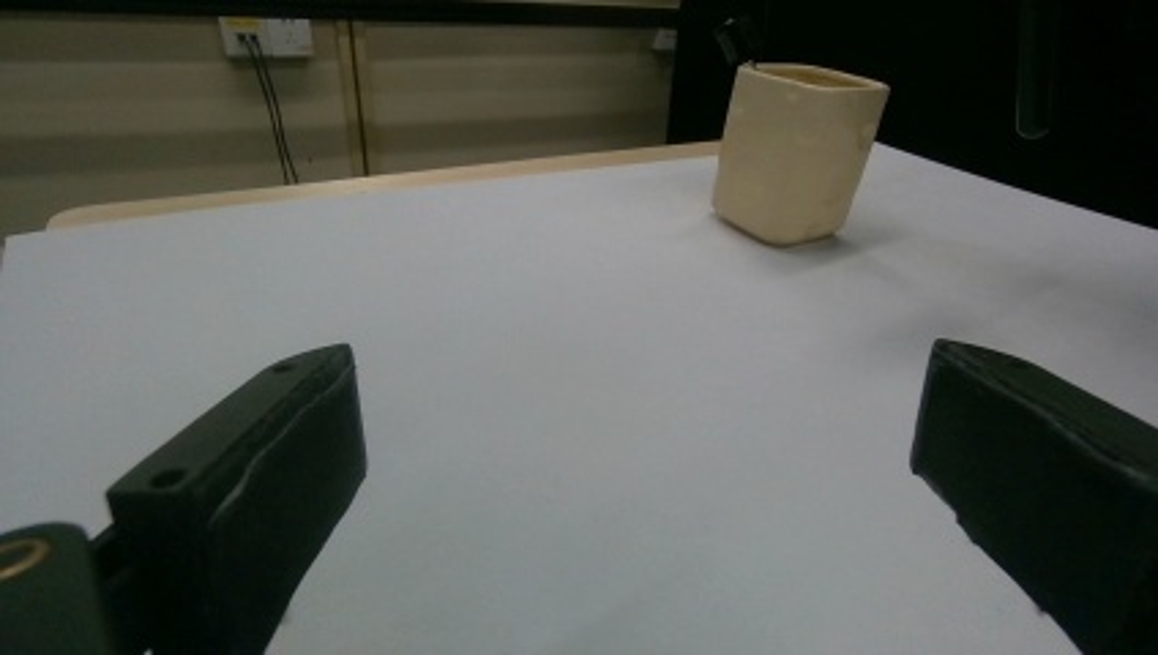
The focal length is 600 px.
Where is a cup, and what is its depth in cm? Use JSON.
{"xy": [807, 110], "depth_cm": 36.5}
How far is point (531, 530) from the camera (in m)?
0.201
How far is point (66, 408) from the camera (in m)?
0.231
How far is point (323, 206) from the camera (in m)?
0.414
